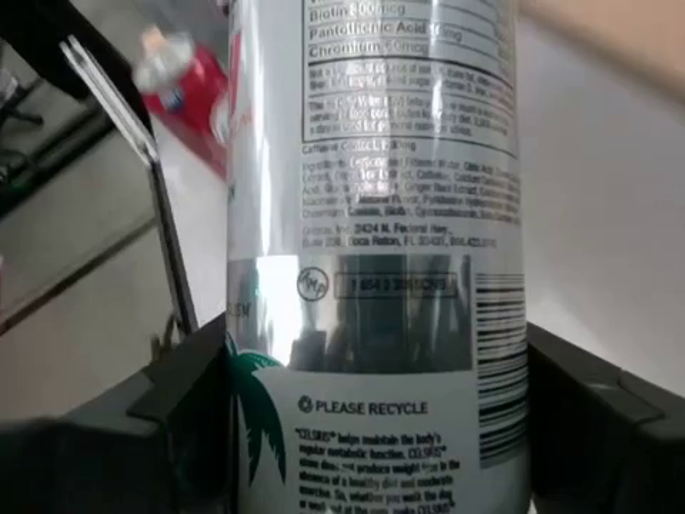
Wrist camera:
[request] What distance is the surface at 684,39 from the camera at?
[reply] Depth: 30.3 cm.
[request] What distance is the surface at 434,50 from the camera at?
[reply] Depth: 7.3 cm.
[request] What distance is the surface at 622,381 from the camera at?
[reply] Depth: 7.2 cm.
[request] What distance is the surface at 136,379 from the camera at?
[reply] Depth: 6.8 cm.
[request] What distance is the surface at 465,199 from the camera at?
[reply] Depth: 7.2 cm.
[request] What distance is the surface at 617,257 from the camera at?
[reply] Depth: 26.2 cm.
